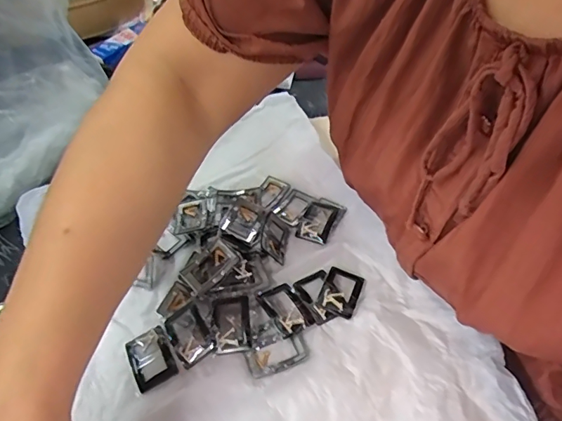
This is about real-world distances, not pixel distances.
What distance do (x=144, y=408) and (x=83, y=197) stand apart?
150 millimetres

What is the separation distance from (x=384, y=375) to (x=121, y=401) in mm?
178

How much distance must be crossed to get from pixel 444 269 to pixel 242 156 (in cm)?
25.8

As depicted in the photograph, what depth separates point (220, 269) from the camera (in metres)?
0.344

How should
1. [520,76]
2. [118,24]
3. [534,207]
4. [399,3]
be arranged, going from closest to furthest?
1. [520,76]
2. [534,207]
3. [399,3]
4. [118,24]

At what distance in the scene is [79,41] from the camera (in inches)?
19.04

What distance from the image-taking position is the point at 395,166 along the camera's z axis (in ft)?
0.872

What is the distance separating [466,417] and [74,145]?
0.933 feet

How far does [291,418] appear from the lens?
11.02 inches

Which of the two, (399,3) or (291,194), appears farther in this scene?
(291,194)

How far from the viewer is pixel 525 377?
0.334 m

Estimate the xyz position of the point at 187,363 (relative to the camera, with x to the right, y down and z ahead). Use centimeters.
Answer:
(-6.6, 10.7, 31.0)

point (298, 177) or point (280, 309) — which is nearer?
point (280, 309)

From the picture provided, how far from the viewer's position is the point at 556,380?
333mm

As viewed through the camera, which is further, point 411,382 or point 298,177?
point 298,177

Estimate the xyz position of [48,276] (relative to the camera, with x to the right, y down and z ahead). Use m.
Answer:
(-0.112, 0.032, 0.215)

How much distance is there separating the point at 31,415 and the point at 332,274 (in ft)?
0.723

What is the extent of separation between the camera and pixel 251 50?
26.3 cm

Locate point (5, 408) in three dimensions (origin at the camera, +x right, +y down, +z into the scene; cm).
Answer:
(-11.8, 8.5, 19.0)

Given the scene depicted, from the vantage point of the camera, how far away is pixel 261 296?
13.36 inches

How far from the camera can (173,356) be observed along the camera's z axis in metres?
0.311

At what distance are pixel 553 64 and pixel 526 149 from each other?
3.6 cm

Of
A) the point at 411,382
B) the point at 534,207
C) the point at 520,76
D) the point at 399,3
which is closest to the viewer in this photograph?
the point at 520,76
